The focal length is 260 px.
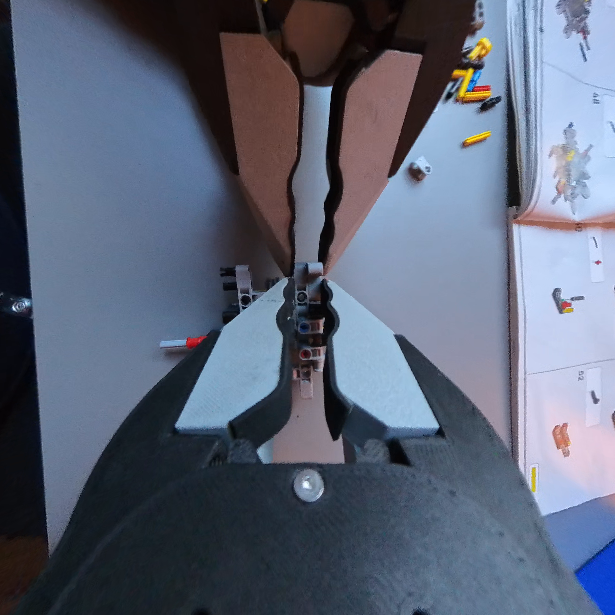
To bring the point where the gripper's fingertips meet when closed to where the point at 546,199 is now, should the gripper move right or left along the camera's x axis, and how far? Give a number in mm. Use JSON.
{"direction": "right", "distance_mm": 185}

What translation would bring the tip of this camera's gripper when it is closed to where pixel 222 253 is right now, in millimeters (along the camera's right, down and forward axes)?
(-54, -21, 12)

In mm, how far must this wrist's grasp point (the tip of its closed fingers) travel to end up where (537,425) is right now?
242

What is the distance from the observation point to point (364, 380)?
0.251ft

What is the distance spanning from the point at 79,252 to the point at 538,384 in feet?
1.15

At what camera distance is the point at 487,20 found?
0.659 ft

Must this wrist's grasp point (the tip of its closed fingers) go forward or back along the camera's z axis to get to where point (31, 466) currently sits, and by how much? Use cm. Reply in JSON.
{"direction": "forward", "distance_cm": 7.3}

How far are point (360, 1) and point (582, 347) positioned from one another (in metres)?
0.30

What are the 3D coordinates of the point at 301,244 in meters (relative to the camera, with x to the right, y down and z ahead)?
(-0.004, -0.043, 0.177)

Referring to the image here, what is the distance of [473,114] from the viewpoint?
202 mm

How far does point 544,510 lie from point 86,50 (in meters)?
0.47

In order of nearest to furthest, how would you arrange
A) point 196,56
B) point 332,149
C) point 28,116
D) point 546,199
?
1. point 196,56
2. point 332,149
3. point 28,116
4. point 546,199

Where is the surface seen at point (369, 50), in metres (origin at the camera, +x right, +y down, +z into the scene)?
(0.022, -0.093, 0.093)

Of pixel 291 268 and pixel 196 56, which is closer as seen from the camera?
pixel 196 56

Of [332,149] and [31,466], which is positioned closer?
[332,149]

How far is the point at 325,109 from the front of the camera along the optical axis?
17.6 centimetres

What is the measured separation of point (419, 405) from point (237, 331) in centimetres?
6.4

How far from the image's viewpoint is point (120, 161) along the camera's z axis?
0.492 ft

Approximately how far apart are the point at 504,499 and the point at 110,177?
0.703ft

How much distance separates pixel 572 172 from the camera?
0.21 meters

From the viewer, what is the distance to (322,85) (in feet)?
0.41

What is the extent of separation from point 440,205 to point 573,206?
114 mm

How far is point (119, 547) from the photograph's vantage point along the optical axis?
42 millimetres

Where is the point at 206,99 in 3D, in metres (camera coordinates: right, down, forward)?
(-0.035, -0.072, 0.089)

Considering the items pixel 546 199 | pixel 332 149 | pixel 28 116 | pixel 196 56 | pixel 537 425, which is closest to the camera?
pixel 196 56

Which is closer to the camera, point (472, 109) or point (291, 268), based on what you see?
point (291, 268)

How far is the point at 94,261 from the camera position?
5.88 inches
